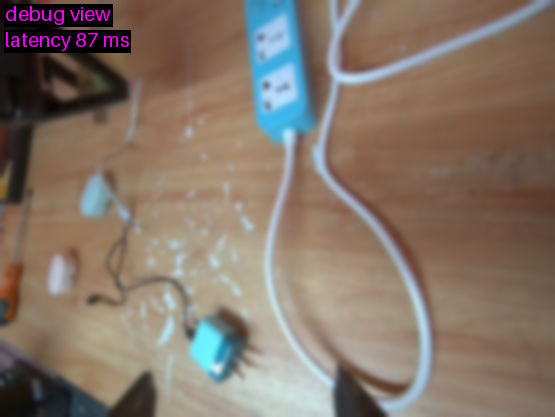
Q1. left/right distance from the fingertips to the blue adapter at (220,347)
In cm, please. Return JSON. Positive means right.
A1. {"right_cm": -2.5}

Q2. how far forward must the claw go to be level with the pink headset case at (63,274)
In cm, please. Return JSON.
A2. {"answer_cm": 28.3}

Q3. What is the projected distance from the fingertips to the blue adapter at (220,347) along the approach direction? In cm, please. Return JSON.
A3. {"answer_cm": 11.6}

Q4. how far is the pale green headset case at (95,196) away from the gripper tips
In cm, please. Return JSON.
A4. {"answer_cm": 38.3}

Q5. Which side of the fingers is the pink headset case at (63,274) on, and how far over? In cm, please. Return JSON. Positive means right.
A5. {"right_cm": -28.9}

